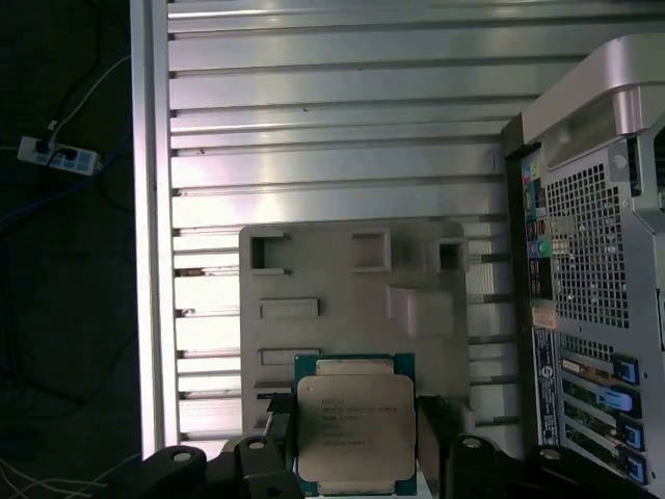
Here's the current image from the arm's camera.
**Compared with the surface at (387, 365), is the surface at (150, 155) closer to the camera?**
No.

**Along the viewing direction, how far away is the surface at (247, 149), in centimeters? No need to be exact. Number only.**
41

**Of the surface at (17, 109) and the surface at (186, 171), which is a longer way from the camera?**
surface at (17, 109)

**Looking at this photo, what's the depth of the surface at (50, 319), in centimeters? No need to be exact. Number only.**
121

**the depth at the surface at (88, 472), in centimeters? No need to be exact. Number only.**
121

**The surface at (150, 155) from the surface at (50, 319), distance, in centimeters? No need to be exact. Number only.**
107

